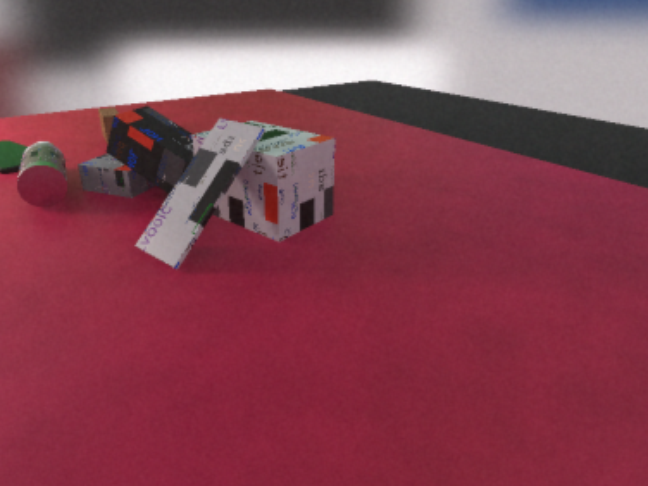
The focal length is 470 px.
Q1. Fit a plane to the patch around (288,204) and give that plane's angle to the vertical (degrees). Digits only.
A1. 0

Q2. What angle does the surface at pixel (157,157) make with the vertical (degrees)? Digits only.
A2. 0

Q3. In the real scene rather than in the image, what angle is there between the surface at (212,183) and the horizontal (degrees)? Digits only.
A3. 42

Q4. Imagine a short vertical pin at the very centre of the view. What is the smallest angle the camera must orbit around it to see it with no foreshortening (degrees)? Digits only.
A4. 27

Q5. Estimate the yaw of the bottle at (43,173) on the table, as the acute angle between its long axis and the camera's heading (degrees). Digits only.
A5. 29

